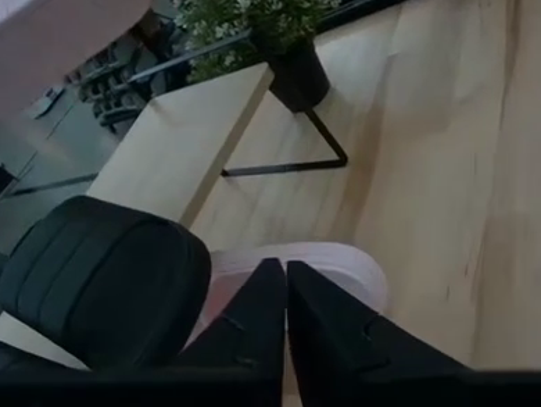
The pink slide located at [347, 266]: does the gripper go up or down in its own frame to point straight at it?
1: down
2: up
1

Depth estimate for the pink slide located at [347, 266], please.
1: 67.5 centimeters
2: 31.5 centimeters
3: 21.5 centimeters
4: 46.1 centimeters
2

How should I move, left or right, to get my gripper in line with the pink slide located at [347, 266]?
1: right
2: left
1

